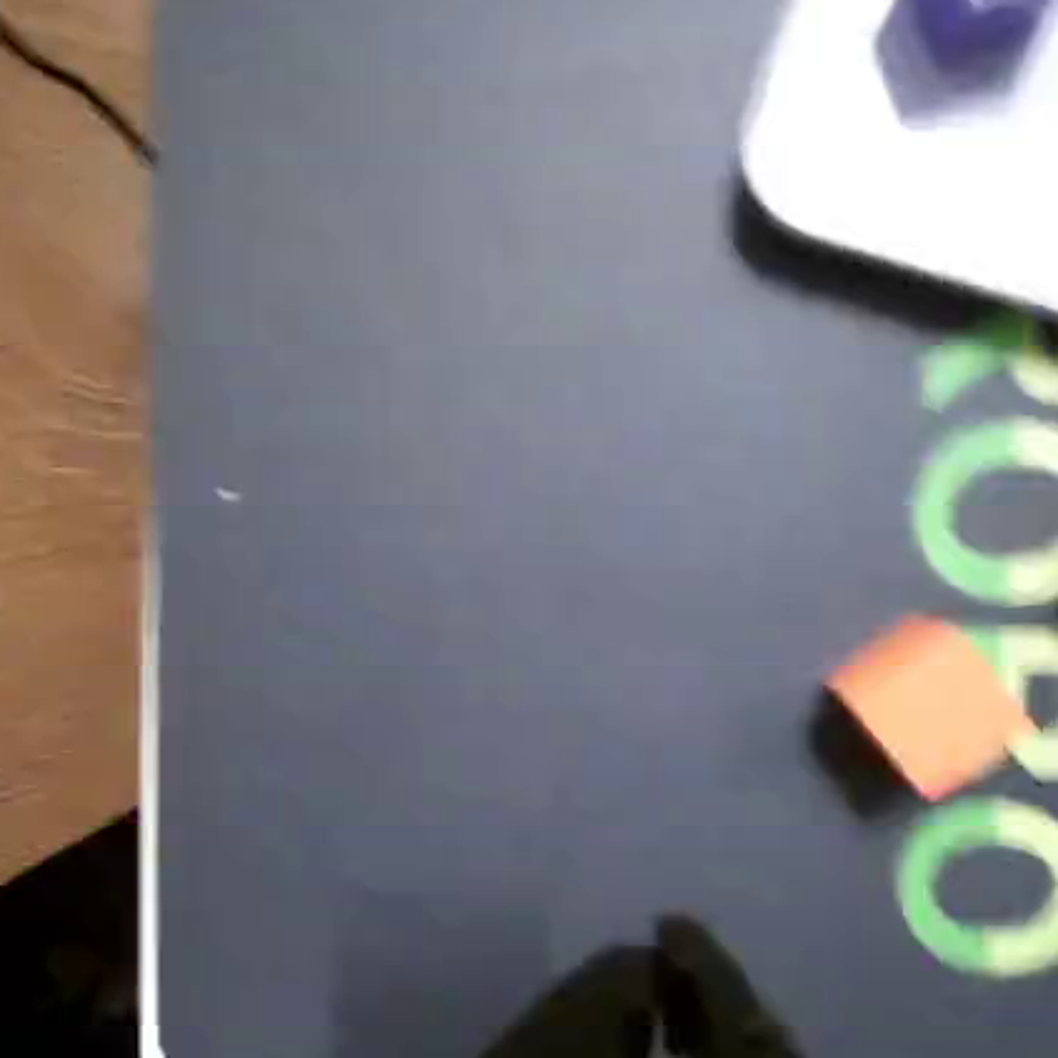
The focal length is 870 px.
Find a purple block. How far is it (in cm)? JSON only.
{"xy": [969, 23], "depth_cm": 16.4}
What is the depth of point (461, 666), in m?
0.21
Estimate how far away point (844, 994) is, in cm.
20.7
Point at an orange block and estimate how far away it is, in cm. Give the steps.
Location: (919, 686)
Endpoints: (883, 747), (985, 659)
Apparent span = √((985 − 883)² + (747 − 659)²) = 135 px
Real span ≈ 2.7 cm
Depth = focal length × real span ÷ apparent span = 870 × 2.7 ÷ 135 = 17.4 cm
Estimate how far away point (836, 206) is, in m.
0.18
